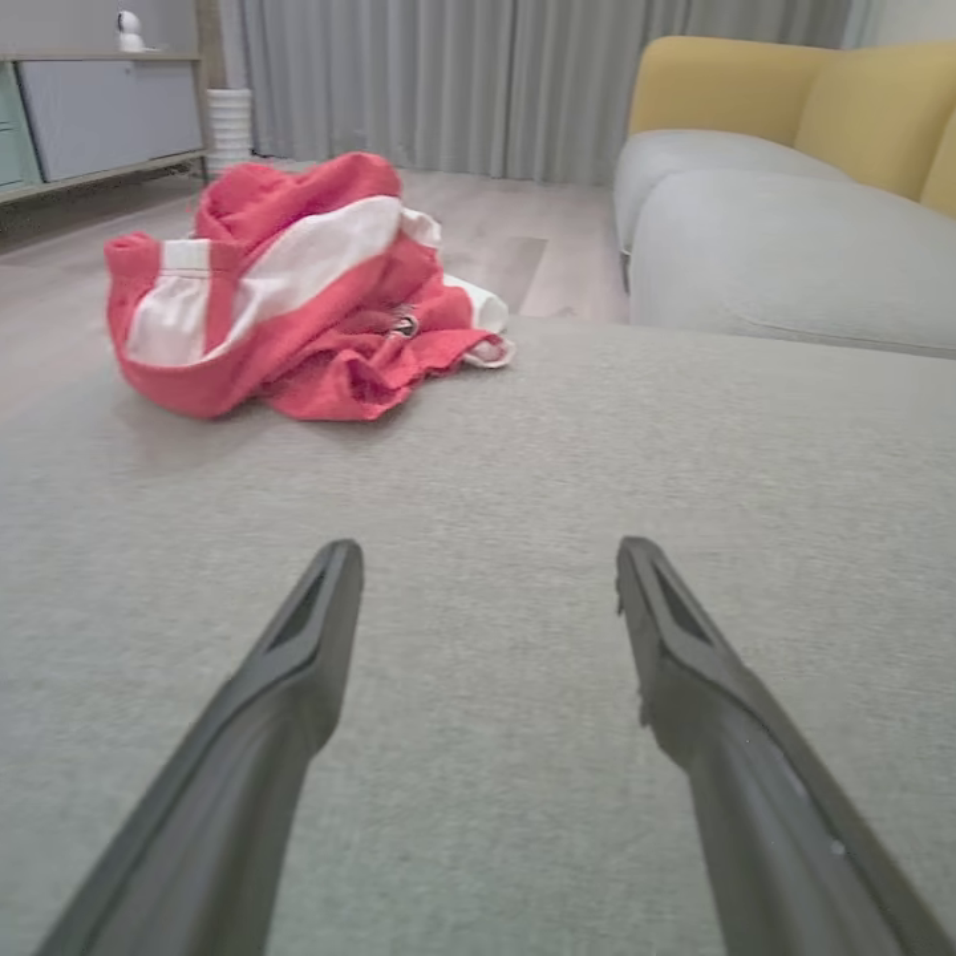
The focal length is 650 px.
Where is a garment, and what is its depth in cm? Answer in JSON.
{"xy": [300, 310], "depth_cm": 33.0}
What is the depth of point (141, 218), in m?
2.29
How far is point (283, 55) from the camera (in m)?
3.44
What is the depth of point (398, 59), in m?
3.37
